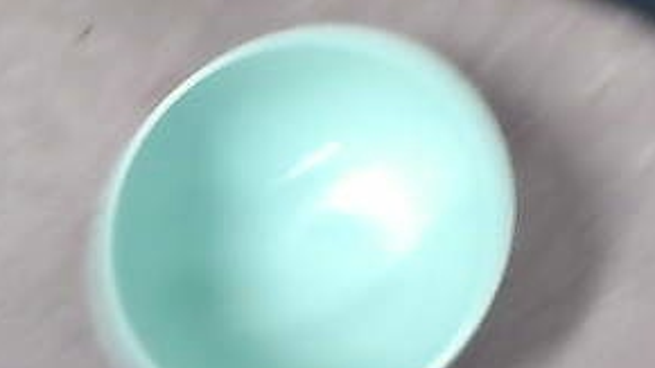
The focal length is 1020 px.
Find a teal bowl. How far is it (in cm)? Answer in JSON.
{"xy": [306, 222], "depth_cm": 34.6}
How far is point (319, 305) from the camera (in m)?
0.334
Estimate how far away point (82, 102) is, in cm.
39.1
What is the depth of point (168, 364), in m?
0.293
